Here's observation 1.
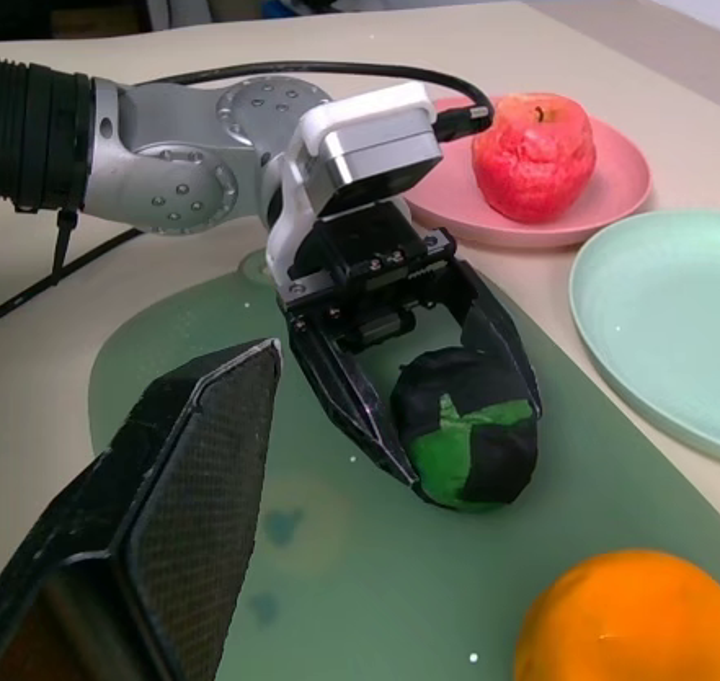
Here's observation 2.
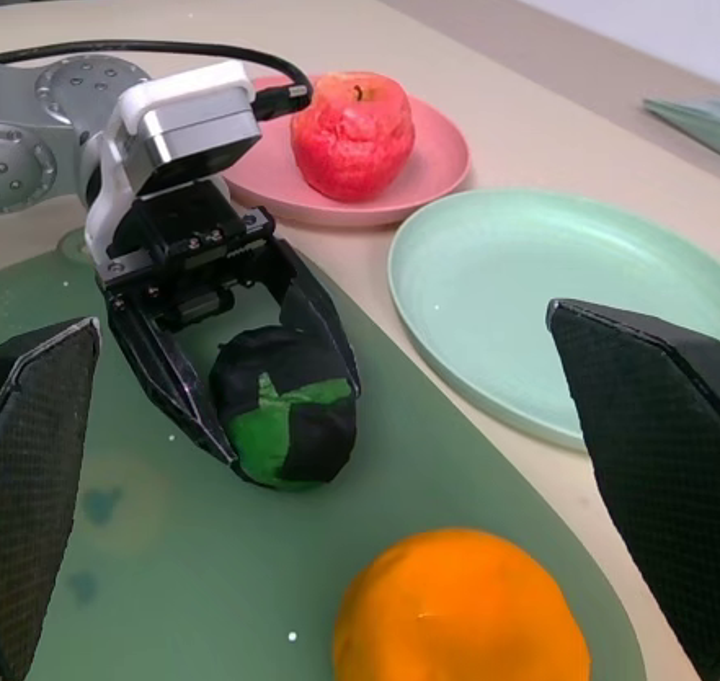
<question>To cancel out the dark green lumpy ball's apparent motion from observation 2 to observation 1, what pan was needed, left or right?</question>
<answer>right</answer>
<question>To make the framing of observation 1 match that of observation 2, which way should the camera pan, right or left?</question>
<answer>right</answer>
